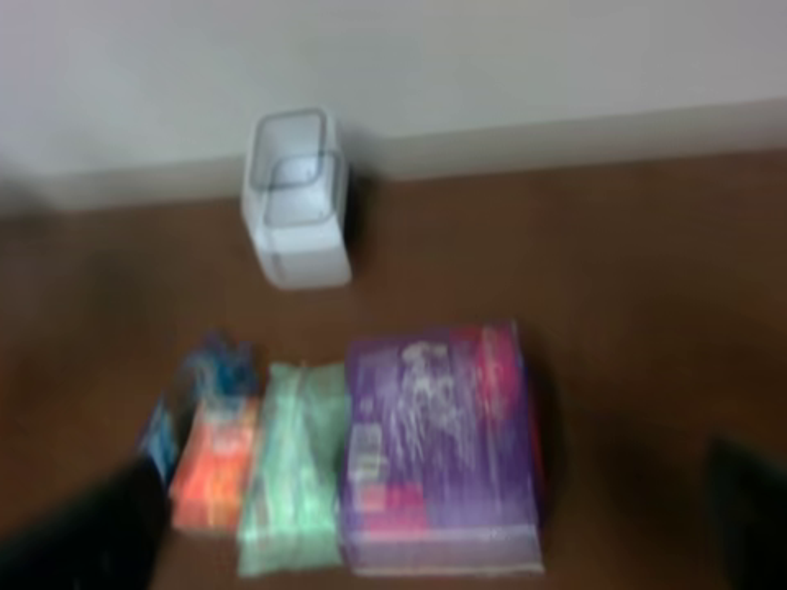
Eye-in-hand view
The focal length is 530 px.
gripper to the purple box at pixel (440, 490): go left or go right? right
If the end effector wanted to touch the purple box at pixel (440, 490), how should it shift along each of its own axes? right by 1.1 centimetres; down by 14.7 centimetres; forward by 14.7 centimetres
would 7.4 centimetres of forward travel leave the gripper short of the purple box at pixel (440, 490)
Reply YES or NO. YES
